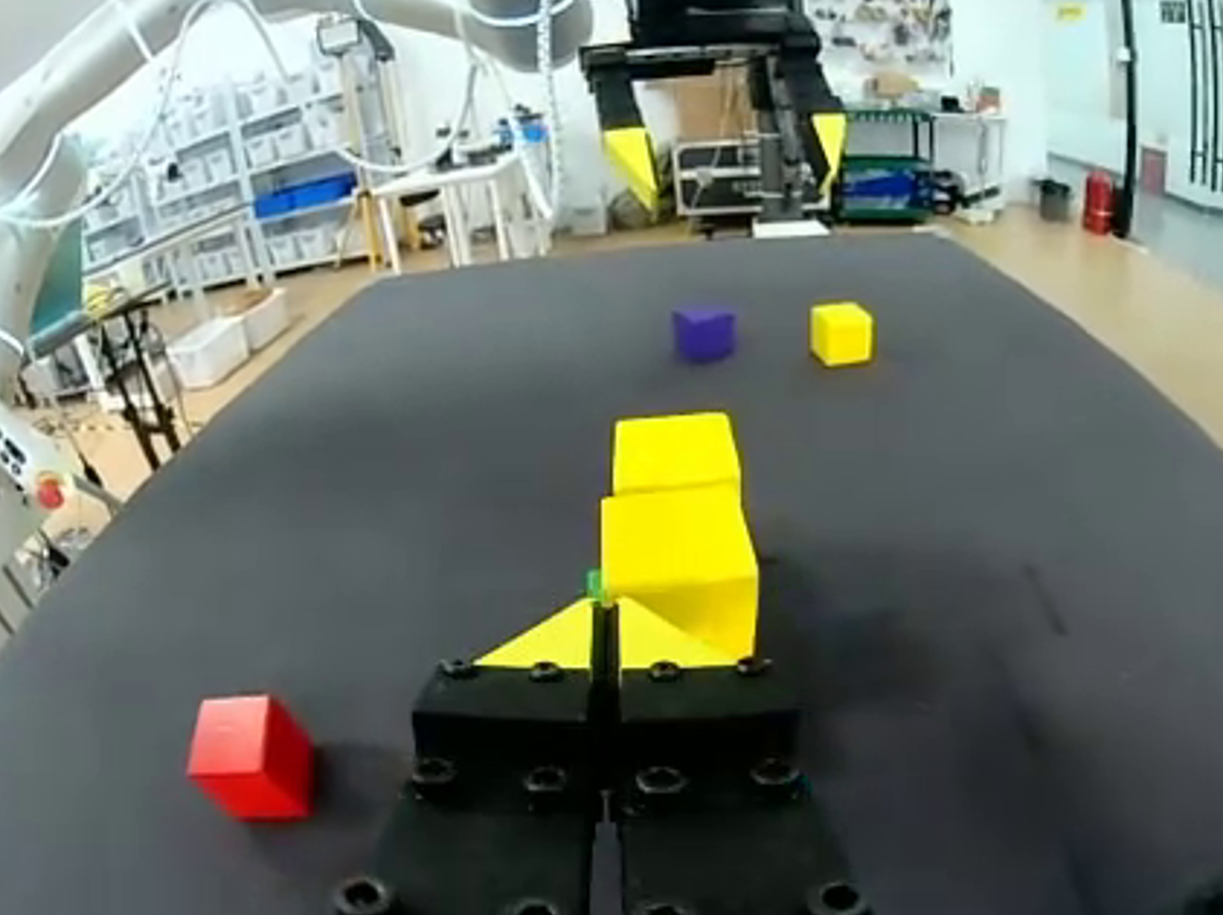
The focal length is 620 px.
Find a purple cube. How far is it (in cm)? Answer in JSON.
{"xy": [704, 329], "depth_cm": 39.1}
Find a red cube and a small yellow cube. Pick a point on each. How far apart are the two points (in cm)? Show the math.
Red cube: at (251, 753), depth ~ 12.7 cm
Small yellow cube: at (678, 547), depth ~ 12.0 cm
Gap across the image ~ 13.8 cm
Depth gap = 12.7 - 12.0 = 0.7 cm
Distance = sqrt(gap across the image**2 + depth gap**2) = sqrt(13.8**2 + 0.7**2) = 13.8 cm
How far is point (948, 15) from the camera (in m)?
3.54
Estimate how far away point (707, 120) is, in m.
3.62
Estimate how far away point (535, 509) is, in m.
0.28
